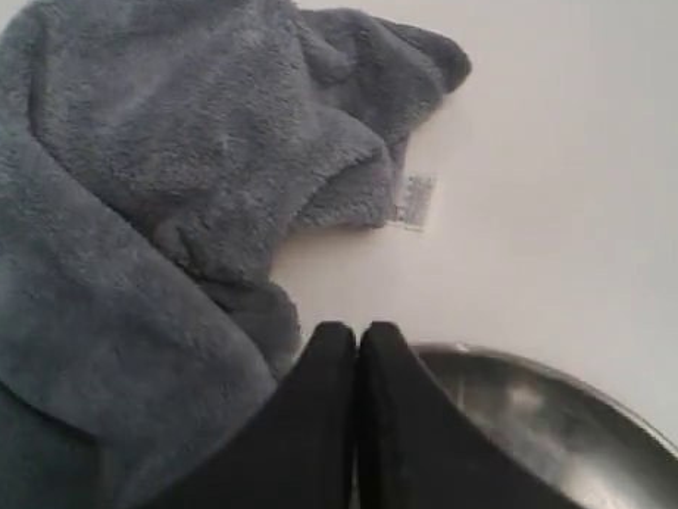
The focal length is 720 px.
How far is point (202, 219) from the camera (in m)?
0.286
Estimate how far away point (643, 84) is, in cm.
35.2
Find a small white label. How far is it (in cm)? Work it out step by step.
Position in the image: (414, 200)
Endpoints: (406, 227), (421, 175)
Size in pixels = sqrt((421 - 406)**2 + (227 - 175)**2) = 54 px
Actual size ~ 2.7 cm
Distance from the camera = focal length * actual size / size in pixels = 720 * 2.7 / 54 = 36.0 cm
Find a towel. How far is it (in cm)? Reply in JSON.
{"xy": [130, 209], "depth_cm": 28.9}
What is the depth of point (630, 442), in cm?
28.6
